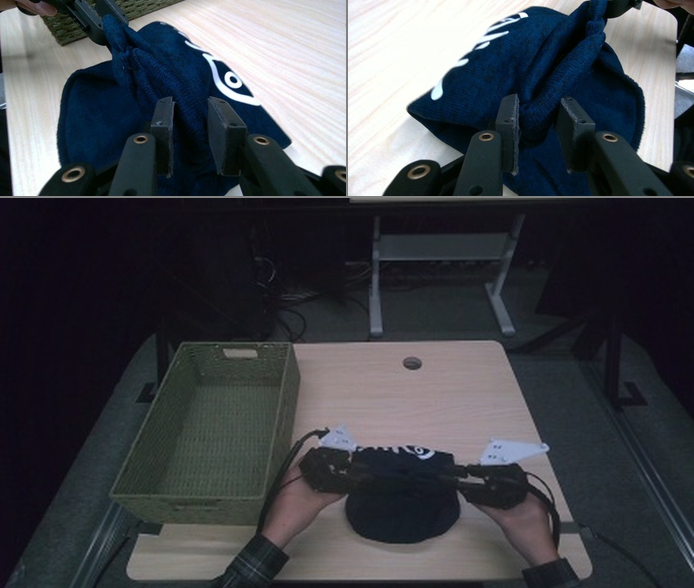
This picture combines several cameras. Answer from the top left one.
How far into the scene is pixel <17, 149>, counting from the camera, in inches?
7.6

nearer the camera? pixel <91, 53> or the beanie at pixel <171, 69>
beanie at pixel <171, 69>

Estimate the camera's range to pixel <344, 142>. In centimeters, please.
17.4

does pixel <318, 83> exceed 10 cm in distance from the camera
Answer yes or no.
yes

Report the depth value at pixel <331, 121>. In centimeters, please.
18.9

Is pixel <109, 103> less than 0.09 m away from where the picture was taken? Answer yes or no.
no

